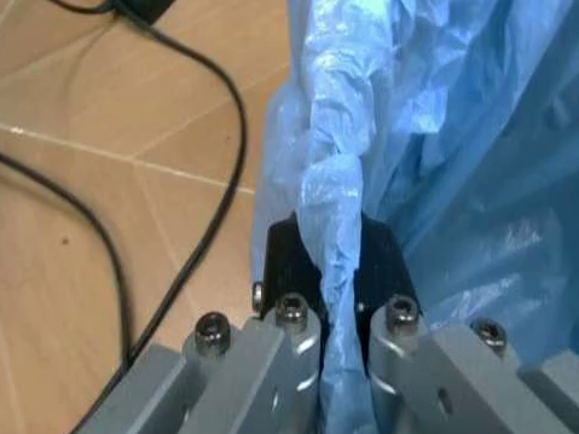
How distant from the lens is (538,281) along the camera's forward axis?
8.27 inches

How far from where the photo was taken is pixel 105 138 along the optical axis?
0.39 meters

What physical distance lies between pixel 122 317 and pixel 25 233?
113 millimetres

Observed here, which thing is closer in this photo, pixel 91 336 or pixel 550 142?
pixel 550 142

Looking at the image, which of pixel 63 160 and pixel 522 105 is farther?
pixel 63 160

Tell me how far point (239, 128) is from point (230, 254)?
10.4 centimetres

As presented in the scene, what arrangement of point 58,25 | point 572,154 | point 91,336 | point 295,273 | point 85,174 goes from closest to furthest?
point 295,273
point 572,154
point 91,336
point 85,174
point 58,25

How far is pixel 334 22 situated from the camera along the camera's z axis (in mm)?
124

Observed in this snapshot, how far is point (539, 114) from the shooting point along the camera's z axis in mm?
176

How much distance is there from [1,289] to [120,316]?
10.2cm

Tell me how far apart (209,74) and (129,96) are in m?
0.08

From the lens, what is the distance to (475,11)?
0.488 feet

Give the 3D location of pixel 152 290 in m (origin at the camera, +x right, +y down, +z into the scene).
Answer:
(-0.115, 0.047, 0.334)

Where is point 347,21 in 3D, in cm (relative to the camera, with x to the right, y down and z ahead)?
(1.9, -4.7, 12.4)

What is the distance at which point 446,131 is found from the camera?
18.2 cm

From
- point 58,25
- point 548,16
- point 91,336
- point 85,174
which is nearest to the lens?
point 548,16

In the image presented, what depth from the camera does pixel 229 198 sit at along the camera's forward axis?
1.198ft

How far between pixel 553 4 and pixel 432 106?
54 mm

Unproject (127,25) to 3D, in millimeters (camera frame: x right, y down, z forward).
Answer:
(-182, -162, 440)

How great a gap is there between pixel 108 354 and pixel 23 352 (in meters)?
0.07

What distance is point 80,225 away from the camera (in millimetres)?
352

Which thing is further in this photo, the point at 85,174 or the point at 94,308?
the point at 85,174

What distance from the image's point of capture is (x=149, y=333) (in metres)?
0.32
